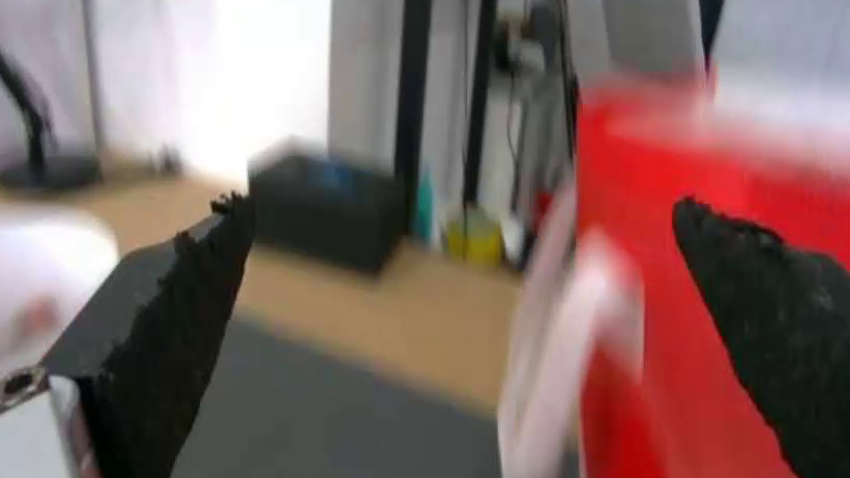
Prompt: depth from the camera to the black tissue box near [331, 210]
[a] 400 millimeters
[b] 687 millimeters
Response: b

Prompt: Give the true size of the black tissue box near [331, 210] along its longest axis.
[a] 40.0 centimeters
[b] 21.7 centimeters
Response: b

